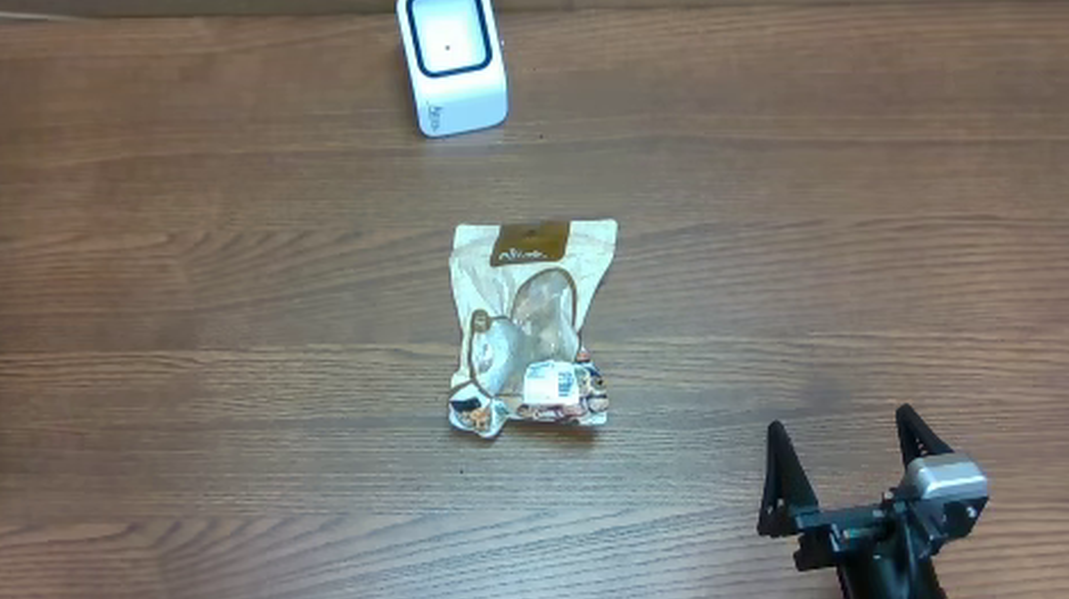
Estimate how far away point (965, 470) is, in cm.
70.6
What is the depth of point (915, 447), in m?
0.75
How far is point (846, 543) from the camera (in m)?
0.68
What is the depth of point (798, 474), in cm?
70.6
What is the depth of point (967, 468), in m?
0.71
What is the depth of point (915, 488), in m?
0.76
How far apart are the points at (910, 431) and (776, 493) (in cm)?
11.0
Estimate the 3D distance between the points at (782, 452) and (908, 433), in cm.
10.5
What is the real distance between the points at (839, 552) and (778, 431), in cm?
9.3
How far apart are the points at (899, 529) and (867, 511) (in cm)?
2.6
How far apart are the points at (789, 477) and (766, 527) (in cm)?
4.3
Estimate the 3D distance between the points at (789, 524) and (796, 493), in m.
0.02
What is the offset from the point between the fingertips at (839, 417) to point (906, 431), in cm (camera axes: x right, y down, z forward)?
4.9, 1.0, 0.4
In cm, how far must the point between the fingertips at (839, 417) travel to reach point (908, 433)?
5.1
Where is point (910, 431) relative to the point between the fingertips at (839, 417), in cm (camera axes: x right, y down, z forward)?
5.2, 1.0, 0.2
